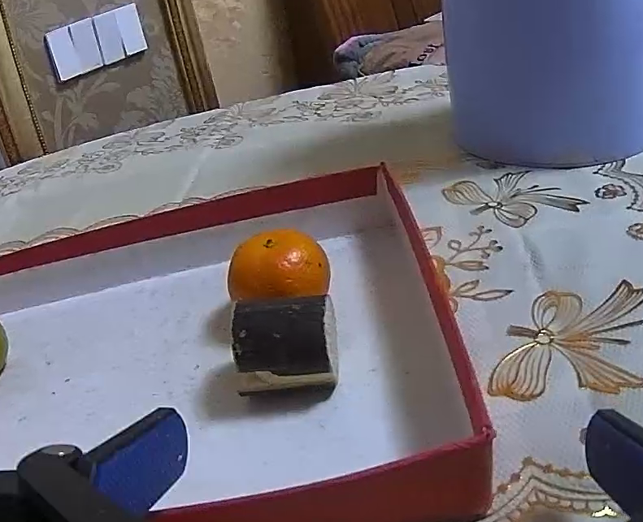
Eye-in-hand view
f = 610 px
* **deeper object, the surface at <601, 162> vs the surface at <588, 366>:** surface at <601, 162>
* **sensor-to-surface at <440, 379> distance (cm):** 20.2
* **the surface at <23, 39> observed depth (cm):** 86.8
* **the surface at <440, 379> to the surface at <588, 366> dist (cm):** 5.3
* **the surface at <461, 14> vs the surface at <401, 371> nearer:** surface at <401, 371>
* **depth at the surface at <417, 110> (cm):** 48.2
